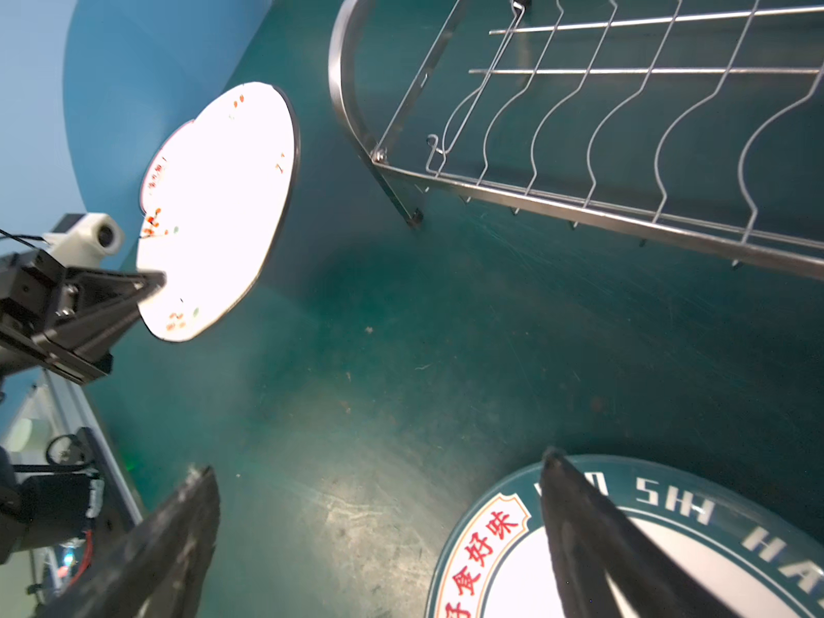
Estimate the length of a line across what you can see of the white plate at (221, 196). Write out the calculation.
Physical size ≈ 19.7 cm
Edge pixels: (170, 340), (260, 83)
Size in the image = √((260 − 170)² + (340 − 83)²) = 272 px
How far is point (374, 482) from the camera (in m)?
0.256
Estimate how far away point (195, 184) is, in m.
0.303
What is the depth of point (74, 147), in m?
0.524
